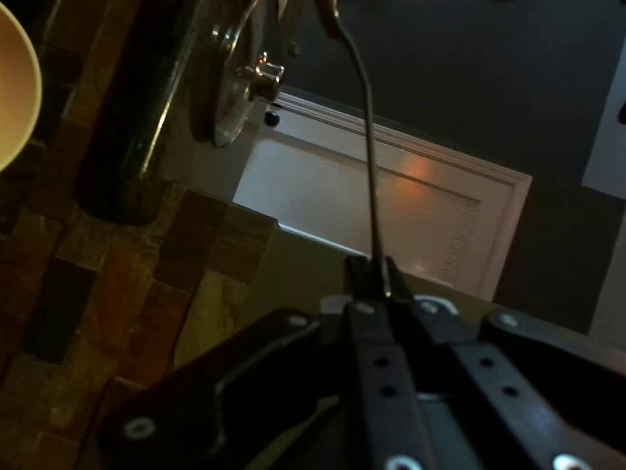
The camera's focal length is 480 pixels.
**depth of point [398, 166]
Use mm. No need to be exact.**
2176

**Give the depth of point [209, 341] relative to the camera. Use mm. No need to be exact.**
462

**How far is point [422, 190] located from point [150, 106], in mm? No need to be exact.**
1879

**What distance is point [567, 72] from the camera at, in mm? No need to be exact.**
2528

